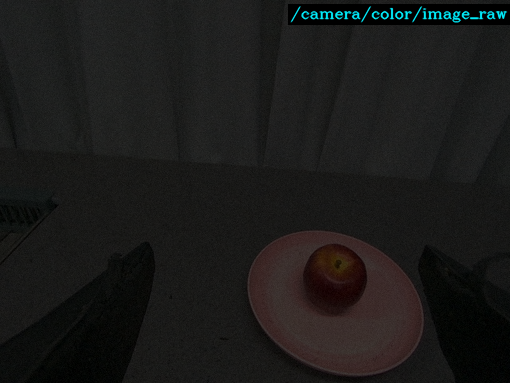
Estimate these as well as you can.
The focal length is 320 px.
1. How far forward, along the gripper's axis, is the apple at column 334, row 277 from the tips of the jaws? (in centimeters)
20.1 cm or so.
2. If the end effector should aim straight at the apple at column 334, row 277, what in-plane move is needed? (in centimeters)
8.5 cm right and 20.6 cm down in the gripper frame.
